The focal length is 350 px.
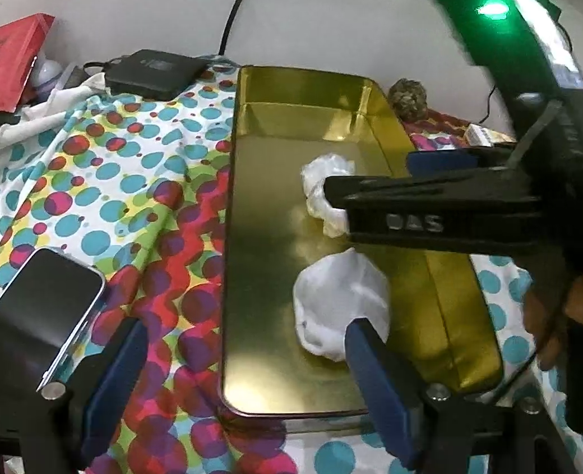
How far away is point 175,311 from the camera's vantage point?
206 millimetres

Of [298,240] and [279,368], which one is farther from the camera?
[298,240]

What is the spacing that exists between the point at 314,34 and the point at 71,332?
1.400ft

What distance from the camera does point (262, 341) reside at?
0.202 m

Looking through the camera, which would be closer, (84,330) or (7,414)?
(7,414)

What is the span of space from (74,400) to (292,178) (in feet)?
0.848

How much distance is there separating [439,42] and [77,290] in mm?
488

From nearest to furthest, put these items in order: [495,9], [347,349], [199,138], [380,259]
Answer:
[495,9]
[347,349]
[380,259]
[199,138]

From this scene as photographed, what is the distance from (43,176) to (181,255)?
163 millimetres

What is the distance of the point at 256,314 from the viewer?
21.3 cm

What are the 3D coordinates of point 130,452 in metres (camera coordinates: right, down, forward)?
(-0.083, 0.119, 0.146)

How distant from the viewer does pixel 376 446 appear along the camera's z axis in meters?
0.172

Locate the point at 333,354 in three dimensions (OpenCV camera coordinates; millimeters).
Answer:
(24, 64, 181)

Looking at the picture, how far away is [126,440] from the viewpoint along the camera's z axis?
0.490 ft

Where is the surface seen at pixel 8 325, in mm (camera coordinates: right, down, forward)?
(-182, 61, 163)

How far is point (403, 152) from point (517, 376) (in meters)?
0.213

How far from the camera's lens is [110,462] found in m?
0.135

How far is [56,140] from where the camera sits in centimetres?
29.0

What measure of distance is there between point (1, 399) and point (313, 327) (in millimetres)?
195

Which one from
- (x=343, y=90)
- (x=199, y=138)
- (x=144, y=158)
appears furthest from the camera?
(x=343, y=90)

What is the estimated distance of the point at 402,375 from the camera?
8.4cm

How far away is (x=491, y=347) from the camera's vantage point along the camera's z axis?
0.546 ft

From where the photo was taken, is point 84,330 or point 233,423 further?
point 84,330
